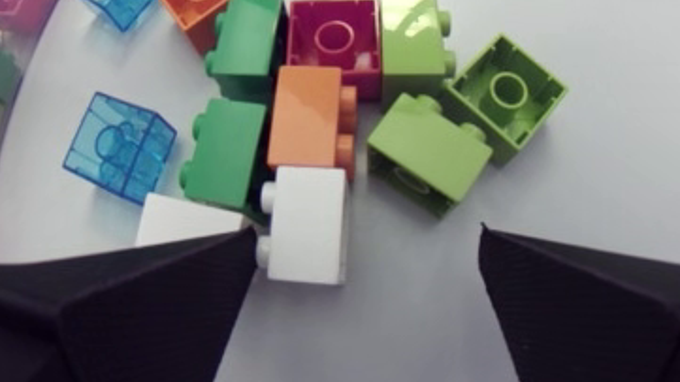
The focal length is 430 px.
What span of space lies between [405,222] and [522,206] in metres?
0.042

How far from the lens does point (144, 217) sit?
0.117 meters

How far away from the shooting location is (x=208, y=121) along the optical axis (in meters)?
0.123

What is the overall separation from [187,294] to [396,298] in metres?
0.078

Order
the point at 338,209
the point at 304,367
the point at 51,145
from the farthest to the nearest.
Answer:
the point at 51,145, the point at 304,367, the point at 338,209

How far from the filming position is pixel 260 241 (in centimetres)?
11.5

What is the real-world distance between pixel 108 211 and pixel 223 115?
0.232 ft

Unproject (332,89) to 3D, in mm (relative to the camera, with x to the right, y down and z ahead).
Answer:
(-2, -30, 123)

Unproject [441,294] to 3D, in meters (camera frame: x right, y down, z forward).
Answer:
(0.033, 0.035, 0.138)

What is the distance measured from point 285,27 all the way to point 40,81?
0.132 meters

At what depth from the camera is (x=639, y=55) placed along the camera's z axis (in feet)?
0.499

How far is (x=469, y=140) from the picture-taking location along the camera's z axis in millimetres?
116

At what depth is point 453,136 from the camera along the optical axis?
117 millimetres

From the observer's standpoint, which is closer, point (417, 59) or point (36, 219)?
point (417, 59)

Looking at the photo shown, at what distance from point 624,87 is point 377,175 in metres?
0.114

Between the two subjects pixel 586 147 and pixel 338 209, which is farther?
pixel 586 147

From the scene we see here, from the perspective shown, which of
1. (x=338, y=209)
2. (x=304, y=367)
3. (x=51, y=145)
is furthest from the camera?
(x=51, y=145)

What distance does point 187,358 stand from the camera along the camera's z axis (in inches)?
3.07

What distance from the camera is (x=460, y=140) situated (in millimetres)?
117

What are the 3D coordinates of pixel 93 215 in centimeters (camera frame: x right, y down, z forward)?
(-9.9, 1.3, 15.1)

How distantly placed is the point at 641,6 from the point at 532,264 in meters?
0.166

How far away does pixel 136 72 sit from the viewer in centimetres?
16.4
